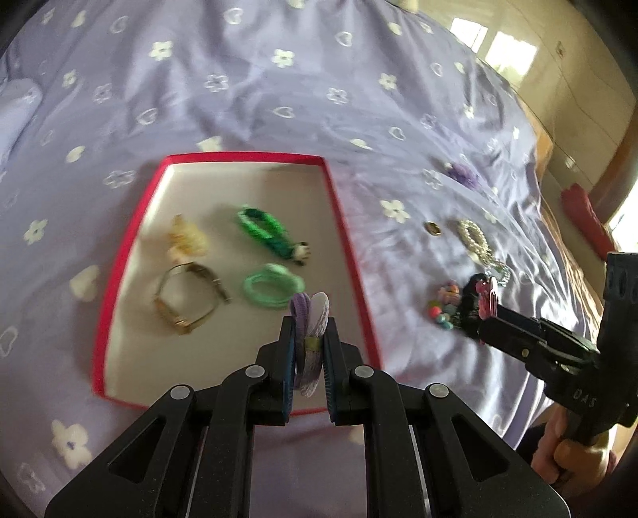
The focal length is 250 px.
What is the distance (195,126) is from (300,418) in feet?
1.34

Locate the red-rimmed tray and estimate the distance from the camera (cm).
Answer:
(347, 246), 22.3 cm

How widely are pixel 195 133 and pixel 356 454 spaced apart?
17.03 inches

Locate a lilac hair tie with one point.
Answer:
[311,321]

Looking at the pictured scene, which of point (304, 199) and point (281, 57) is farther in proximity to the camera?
point (281, 57)

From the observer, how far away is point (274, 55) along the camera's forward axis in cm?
34.3

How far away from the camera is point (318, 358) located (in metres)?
0.10

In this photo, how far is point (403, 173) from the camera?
1.189 ft

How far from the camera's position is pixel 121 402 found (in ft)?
0.37

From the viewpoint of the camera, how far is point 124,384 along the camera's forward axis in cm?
13.0

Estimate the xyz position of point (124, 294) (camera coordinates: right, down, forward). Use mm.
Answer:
(-159, 28, 170)

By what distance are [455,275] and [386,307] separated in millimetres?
124

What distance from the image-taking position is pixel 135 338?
6.13 inches

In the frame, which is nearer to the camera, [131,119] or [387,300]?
[387,300]

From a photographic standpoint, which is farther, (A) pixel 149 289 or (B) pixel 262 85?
(B) pixel 262 85

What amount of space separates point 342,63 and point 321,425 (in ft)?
1.95

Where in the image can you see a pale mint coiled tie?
[273, 284]

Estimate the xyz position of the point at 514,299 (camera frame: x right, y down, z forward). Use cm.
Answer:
(31.4, 5.6, 27.2)

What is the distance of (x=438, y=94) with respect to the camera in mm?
432

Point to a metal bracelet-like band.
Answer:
(188, 303)

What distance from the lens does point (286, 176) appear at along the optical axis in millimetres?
299

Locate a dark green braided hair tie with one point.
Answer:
(265, 231)
